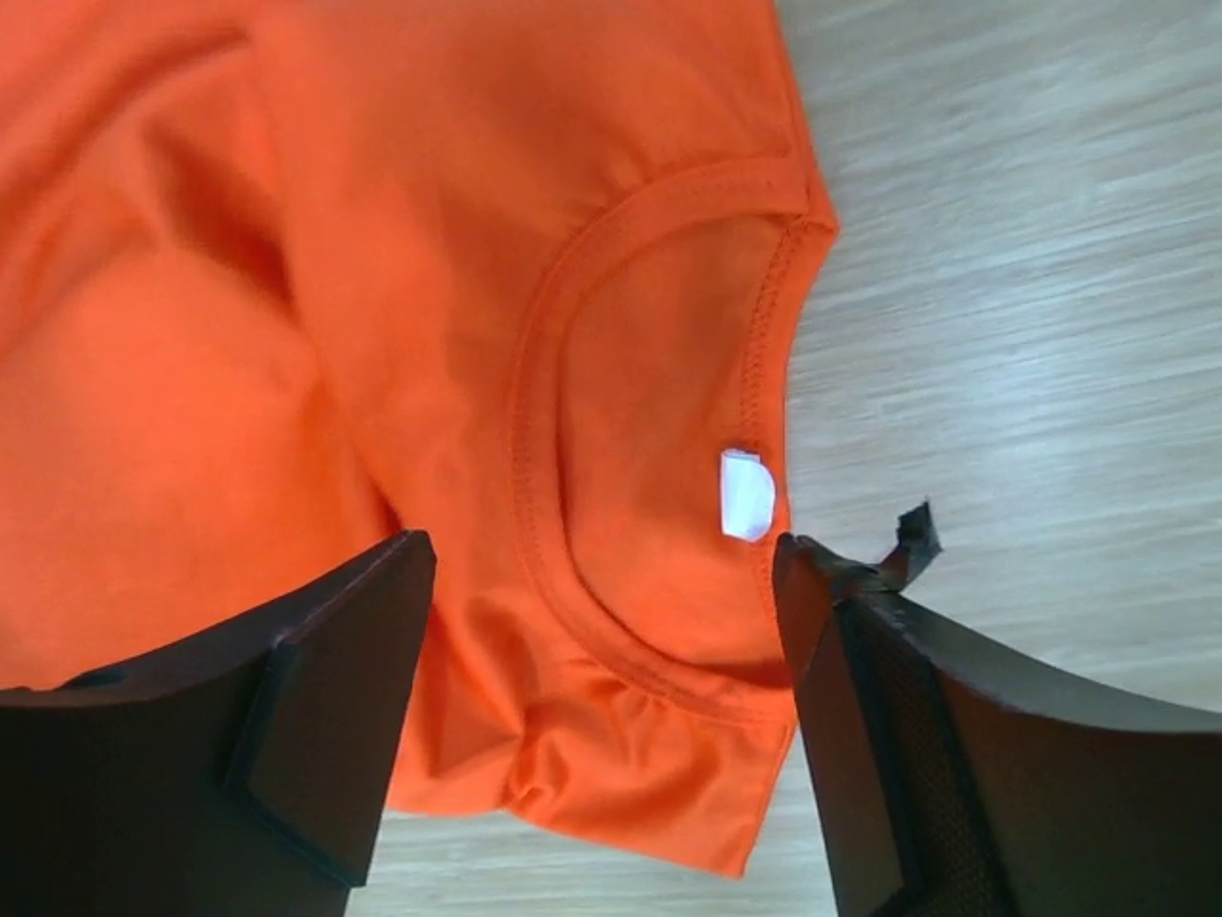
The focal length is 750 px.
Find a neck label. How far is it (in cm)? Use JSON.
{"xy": [745, 493], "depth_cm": 22.3}
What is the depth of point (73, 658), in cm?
29.7
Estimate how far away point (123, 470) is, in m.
0.26
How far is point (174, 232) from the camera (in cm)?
21.8
